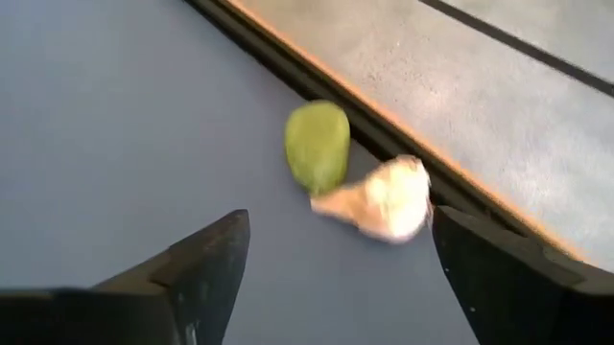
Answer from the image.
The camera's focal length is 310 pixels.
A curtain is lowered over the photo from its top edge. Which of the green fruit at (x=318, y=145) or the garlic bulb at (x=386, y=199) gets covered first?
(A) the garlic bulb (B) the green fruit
(B) the green fruit

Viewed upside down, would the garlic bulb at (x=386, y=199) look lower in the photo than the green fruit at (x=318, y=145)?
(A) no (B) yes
(A) no

